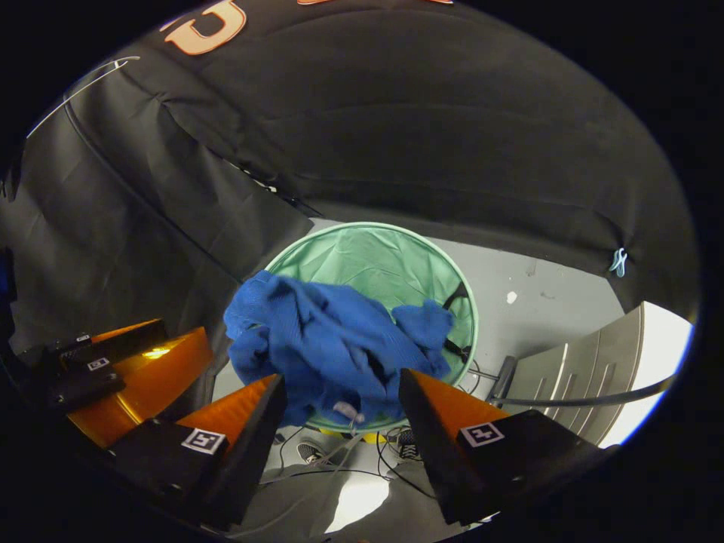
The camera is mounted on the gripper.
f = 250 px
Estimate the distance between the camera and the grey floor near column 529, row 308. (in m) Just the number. 0.696
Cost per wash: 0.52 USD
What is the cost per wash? 0.52 USD
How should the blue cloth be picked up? Pinch a raised fold and lift gently.
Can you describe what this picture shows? A gripper with orange fingers is above a round green fabric bin with a crumpled blue cloth in it, surrounded by black fabric walls.
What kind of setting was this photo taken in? It is a space with a grey floor, enclosed by hanging black fabric.
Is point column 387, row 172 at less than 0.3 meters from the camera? No.
